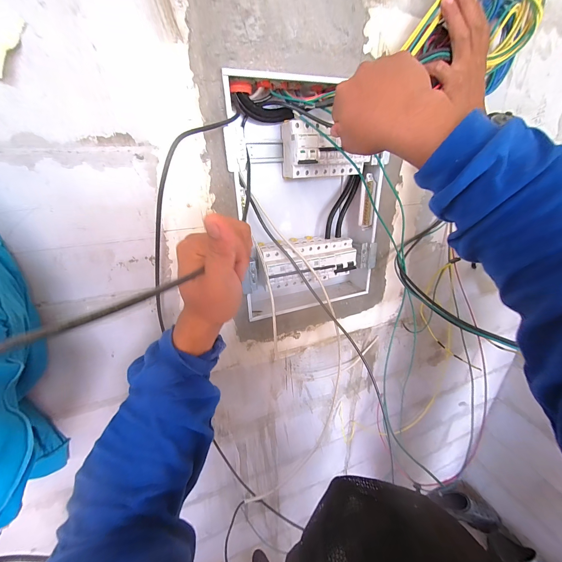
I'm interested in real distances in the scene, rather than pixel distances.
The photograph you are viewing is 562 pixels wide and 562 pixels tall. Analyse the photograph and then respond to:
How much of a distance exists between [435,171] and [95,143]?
1.297ft

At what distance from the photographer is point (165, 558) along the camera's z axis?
0.751 feet

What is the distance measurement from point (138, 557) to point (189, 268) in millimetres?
250

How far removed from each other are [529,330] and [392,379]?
1.830 ft

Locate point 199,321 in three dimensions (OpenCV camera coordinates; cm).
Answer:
(-8.0, 4.0, 24.3)

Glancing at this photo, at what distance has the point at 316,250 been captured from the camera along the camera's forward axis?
0.496m

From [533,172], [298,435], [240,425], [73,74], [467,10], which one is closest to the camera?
[533,172]

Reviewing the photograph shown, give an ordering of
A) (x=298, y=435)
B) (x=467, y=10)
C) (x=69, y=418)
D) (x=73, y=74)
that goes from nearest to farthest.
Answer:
1. (x=73, y=74)
2. (x=467, y=10)
3. (x=69, y=418)
4. (x=298, y=435)

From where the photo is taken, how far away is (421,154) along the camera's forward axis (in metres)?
0.234

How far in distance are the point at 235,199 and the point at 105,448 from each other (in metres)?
0.345

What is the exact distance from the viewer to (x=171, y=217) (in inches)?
14.64

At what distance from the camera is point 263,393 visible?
583 mm

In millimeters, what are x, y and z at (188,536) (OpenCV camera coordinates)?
(-103, 283, 273)

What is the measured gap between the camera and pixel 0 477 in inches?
8.92

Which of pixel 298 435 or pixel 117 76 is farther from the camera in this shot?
pixel 298 435

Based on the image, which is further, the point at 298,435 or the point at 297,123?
the point at 298,435

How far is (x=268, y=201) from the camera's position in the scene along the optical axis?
48.7cm

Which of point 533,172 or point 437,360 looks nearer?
point 533,172

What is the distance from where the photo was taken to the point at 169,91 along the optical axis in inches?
12.56

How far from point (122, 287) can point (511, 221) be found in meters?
0.478

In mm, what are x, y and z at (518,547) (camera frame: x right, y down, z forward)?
(1015, 1137, 1053)

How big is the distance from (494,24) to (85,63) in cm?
58.6

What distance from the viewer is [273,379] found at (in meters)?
0.576
